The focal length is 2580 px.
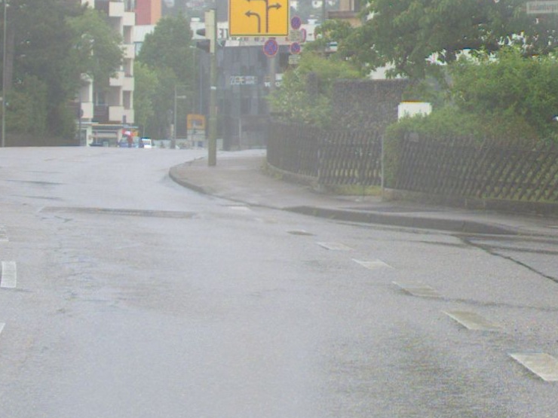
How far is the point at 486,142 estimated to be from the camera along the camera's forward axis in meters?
33.9

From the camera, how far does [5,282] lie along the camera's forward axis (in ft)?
66.2

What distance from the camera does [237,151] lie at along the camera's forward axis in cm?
5135

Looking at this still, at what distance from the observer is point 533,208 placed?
32.7m

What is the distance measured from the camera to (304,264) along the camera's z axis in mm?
23130

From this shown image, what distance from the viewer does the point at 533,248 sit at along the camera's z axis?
26.8 m

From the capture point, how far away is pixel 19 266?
2203cm

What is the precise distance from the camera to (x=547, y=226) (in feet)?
100
